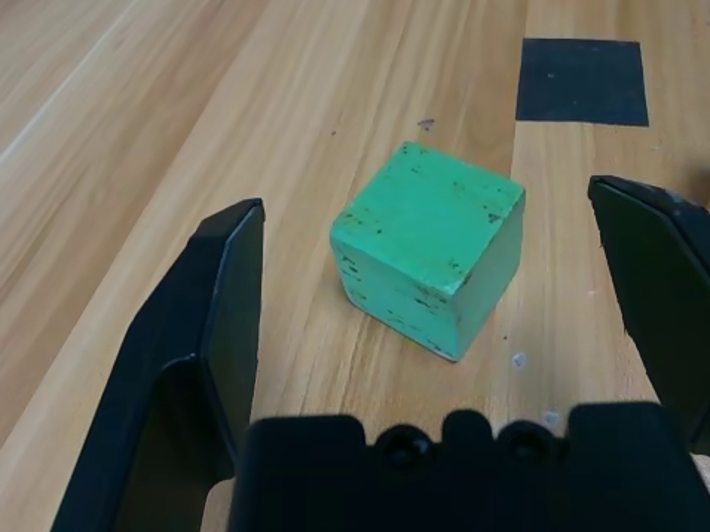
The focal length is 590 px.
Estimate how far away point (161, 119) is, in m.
0.272
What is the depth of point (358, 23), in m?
0.301
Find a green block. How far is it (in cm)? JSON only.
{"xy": [427, 241], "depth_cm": 16.2}
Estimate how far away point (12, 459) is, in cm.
17.5
